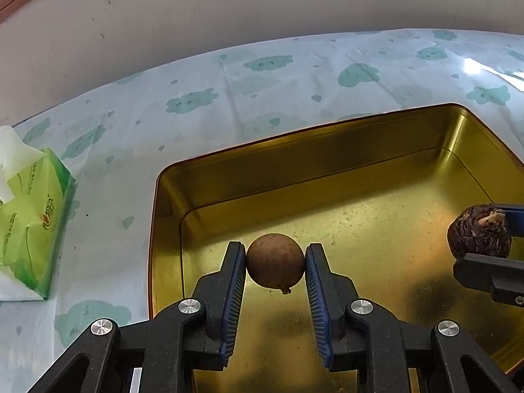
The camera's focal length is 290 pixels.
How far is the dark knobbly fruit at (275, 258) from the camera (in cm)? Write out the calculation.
Real span ≈ 2.3 cm
Opposite edges: (266, 287), (284, 235)
Apparent span = √((284 - 266)² + (287 - 235)²) = 55 px
Depth = focal length · real span / apparent span = 290 · 2.3 / 55 = 12.1 cm
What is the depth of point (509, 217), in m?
0.117
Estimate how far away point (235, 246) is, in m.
0.115
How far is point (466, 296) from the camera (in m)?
0.142
